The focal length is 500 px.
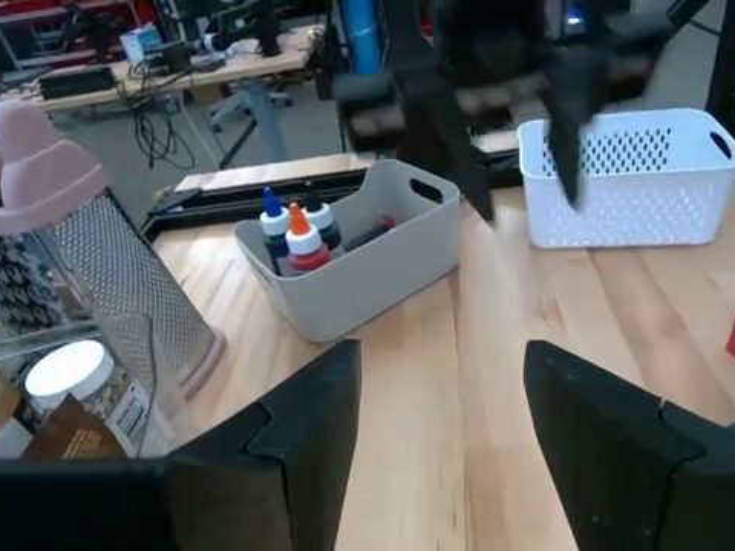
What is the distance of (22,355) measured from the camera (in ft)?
1.12

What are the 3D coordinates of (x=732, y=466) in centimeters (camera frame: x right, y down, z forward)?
(4.2, 2.2, 5.3)

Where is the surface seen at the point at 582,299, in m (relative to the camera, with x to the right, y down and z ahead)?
(0.192, 0.021, 0.429)

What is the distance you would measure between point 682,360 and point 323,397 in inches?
14.58

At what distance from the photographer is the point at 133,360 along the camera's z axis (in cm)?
33.9

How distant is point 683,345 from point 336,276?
0.911ft

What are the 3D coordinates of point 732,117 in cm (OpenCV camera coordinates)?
(42.1, -18.3, 54.1)

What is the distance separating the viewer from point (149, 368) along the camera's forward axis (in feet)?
1.09

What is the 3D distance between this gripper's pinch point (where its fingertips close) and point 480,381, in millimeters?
283

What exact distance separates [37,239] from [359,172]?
1.412 feet

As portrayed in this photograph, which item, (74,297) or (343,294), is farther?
(343,294)

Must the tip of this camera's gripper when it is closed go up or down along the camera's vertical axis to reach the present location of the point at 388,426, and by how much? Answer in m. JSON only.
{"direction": "down", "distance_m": 0.090}

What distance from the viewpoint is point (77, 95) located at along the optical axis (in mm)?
1933

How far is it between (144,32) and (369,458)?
7.529ft

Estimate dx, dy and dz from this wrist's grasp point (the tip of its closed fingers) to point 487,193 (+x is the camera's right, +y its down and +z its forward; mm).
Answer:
(44, -62, 143)

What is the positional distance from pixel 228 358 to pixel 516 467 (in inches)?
10.53

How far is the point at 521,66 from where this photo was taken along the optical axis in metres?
0.27

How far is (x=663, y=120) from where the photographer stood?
20.05 inches

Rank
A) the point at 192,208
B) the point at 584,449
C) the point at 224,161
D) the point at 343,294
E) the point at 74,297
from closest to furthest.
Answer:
the point at 584,449
the point at 74,297
the point at 343,294
the point at 192,208
the point at 224,161

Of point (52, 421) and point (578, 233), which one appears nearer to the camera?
point (52, 421)

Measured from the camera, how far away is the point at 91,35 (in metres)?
2.39

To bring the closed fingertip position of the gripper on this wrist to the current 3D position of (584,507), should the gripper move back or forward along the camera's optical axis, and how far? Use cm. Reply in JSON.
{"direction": "back", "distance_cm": 3.1}

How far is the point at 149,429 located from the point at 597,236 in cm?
41.8

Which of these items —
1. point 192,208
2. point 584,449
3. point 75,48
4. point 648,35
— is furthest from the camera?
point 75,48

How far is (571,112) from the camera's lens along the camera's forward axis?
0.25 m

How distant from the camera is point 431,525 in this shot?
29.4 centimetres
